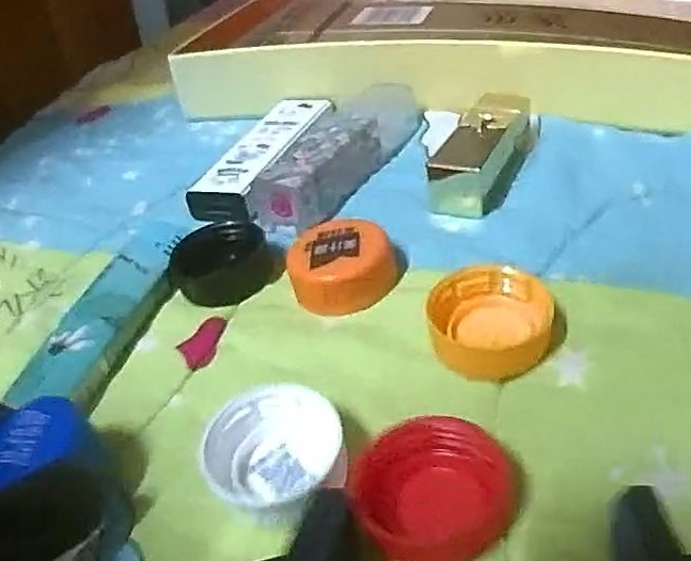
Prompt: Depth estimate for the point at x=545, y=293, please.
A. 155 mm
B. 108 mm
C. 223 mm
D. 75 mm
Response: A

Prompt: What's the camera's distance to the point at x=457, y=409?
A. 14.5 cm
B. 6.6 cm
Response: A

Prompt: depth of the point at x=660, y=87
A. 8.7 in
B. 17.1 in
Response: A

